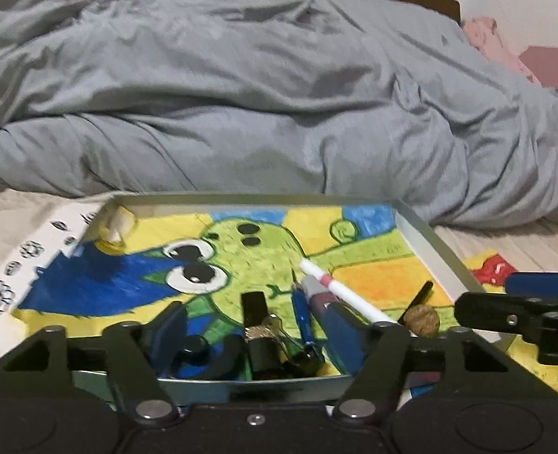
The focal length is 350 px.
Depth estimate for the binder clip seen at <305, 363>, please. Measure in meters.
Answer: 0.209 m.
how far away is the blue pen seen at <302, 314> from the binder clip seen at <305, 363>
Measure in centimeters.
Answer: 5.4 cm.
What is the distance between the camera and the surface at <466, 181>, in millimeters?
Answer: 405 mm.
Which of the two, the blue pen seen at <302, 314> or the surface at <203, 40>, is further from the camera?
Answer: The surface at <203, 40>.
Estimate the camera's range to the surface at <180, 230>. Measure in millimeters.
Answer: 369 mm.
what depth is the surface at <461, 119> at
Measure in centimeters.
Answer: 44.6 cm.
